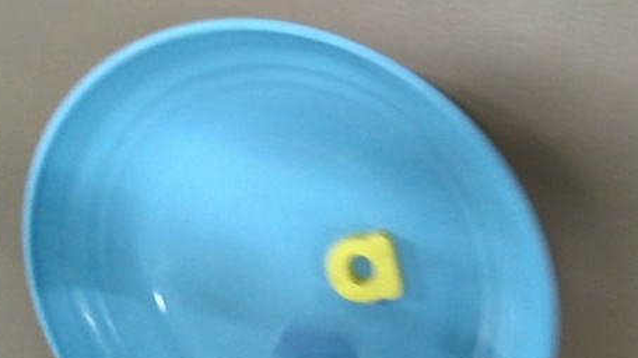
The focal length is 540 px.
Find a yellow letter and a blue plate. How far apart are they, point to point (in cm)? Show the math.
Yellow letter: pixel (372, 249), depth ≈ 18.7 cm
Blue plate: pixel (220, 151), depth ≈ 19.3 cm
Offset in the image plane ≈ 6.4 cm
Depth offset = 19.3 − 18.7 = 0.6 cm
Distance = √(offset in the image plane² + depth offset²) = √(6.4² + 0.6²) = 6.4 cm
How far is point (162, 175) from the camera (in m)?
0.20
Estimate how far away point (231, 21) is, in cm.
16.3
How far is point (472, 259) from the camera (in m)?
0.18
